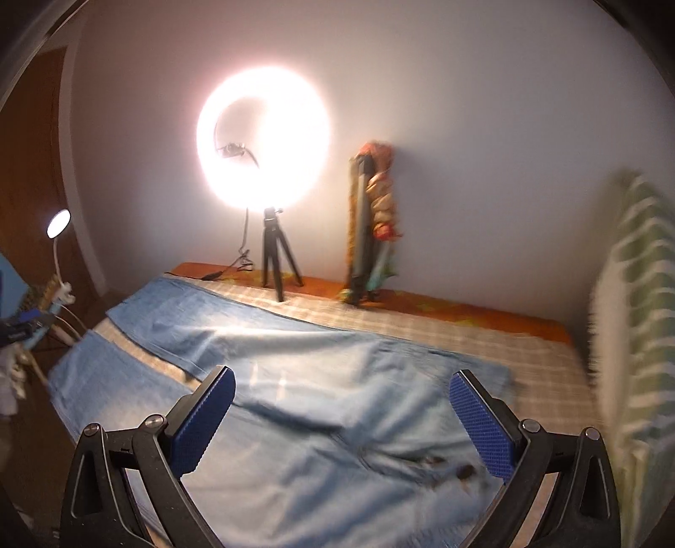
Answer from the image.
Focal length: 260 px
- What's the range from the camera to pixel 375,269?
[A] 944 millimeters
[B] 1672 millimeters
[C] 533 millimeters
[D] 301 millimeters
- [C]
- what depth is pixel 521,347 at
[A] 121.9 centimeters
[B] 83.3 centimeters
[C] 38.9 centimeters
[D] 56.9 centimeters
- [C]
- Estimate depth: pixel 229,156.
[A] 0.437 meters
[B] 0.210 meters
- [A]
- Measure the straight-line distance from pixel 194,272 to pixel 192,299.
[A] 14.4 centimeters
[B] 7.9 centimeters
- [A]
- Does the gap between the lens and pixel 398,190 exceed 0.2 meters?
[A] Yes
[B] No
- [A]
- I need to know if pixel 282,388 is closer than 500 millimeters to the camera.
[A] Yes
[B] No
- [A]
